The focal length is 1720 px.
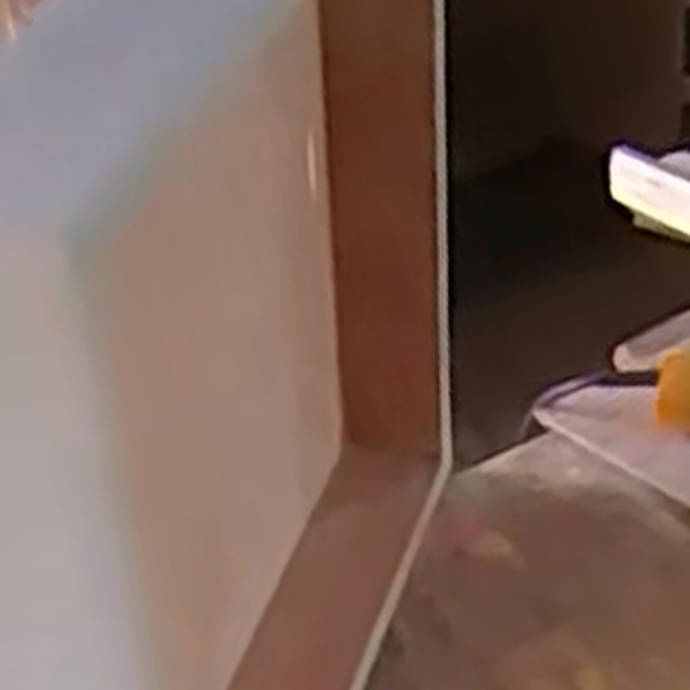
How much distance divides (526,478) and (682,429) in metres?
0.119

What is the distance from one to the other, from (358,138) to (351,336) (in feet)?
0.487

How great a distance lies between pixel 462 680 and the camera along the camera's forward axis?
1049 mm

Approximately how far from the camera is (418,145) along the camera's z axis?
3.732ft

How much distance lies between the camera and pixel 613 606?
3.527 ft

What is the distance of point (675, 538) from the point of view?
114.4 cm

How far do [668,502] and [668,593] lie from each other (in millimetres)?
115

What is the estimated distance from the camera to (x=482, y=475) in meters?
1.210

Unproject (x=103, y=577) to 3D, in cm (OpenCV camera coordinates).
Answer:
(-9.1, 8.8, 64.5)

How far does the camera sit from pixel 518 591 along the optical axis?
1109 millimetres

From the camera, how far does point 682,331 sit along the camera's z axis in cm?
139.1

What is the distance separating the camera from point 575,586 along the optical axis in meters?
1.102

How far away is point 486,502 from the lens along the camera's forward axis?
1.177m

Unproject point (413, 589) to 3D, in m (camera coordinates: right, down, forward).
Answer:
(0.045, 0.158, 1.109)

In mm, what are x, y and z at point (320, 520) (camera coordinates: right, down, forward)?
(-16, 118, 1155)
